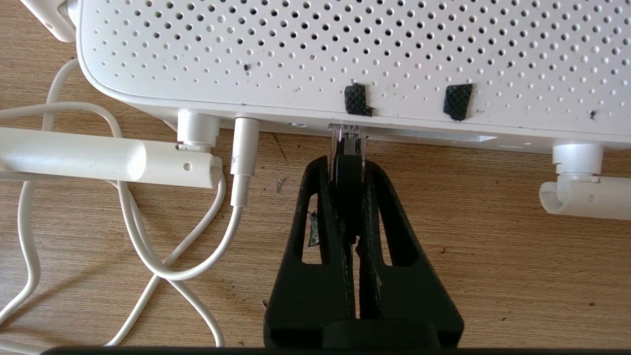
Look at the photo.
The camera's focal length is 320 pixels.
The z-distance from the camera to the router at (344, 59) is 110 millimeters.
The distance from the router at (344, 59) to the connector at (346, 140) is 29 millimeters.
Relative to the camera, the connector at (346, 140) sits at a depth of 122 millimeters.
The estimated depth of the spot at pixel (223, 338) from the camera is 148 millimeters.
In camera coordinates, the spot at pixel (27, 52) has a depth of 148 millimeters.
